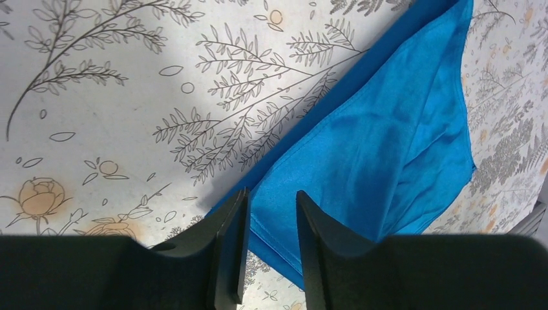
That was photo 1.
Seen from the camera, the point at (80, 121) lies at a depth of 12.3 cm.
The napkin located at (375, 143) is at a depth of 21.6 cm.
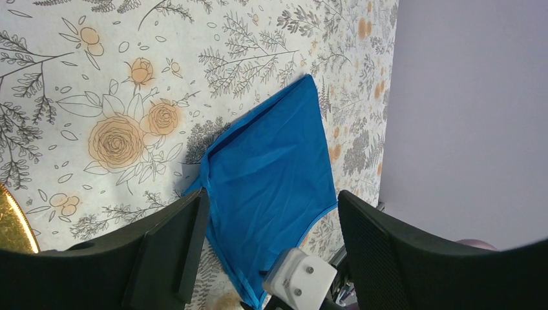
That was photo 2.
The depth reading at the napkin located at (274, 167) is 35.8 cm.
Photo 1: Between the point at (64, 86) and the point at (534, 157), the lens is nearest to the point at (64, 86).
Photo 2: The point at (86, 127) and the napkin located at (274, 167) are 21.8 cm apart.
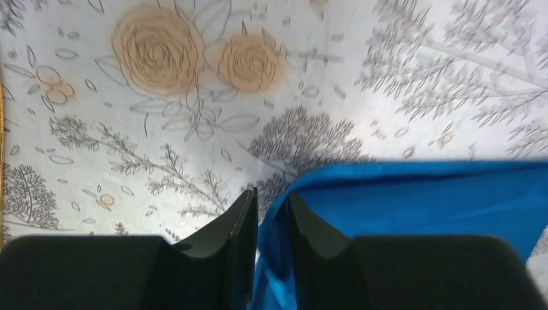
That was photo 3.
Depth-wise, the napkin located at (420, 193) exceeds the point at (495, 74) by 2.6 cm.
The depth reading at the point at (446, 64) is 14.0 cm.
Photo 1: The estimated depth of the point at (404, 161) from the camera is 22.7 cm.
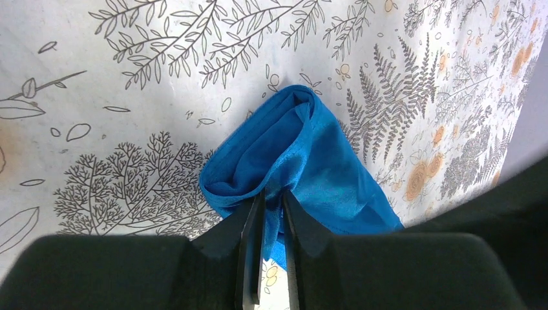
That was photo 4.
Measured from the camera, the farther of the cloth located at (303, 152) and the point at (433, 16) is the point at (433, 16).
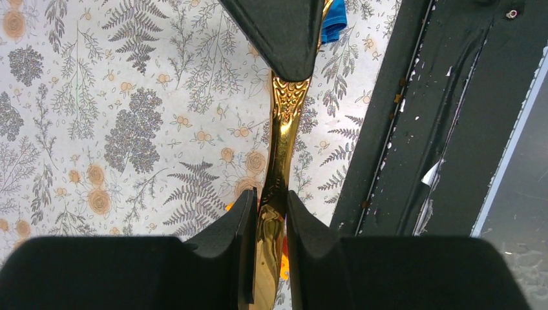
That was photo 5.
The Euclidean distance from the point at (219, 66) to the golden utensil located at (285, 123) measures 26.8 cm.
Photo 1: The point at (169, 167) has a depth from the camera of 15.1 cm.
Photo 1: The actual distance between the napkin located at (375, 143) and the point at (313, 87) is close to 7.2 cm.
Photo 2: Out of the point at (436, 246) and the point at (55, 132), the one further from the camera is the point at (55, 132).
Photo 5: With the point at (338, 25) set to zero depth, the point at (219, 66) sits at 5.0 cm.
